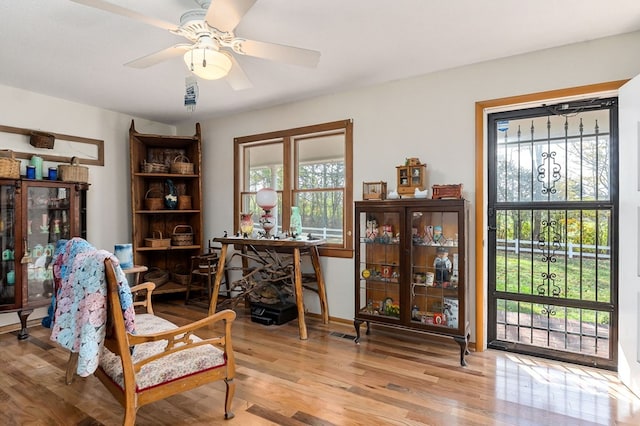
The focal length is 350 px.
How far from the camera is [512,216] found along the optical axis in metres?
3.03

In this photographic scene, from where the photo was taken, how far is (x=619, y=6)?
7.08 feet

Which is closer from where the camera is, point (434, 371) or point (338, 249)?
point (434, 371)

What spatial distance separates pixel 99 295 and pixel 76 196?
2.66 m

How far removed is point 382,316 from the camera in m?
3.11

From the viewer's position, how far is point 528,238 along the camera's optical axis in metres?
2.97

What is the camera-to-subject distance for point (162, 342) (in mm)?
2111

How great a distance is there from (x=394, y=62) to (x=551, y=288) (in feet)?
7.58

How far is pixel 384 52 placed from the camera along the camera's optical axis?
2.80 metres

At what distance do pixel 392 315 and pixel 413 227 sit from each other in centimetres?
81

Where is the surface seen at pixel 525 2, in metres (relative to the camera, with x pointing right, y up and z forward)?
(1.25, 1.28, 2.12)

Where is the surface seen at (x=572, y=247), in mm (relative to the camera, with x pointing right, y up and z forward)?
(2036, -278, 2803)

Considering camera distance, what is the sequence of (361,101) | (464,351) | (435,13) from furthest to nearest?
(361,101)
(464,351)
(435,13)

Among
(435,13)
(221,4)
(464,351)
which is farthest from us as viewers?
(464,351)

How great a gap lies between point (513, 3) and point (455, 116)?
3.53 feet

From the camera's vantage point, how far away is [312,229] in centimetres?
407

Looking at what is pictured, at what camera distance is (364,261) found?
333 cm

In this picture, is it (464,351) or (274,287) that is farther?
(274,287)

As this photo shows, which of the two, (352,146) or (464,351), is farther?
(352,146)

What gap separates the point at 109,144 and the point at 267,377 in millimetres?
3588

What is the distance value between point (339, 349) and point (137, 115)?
12.9 feet

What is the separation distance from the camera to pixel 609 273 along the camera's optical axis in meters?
2.66

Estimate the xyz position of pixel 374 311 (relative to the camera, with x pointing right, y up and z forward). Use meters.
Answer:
(0.50, -0.90, 3.19)
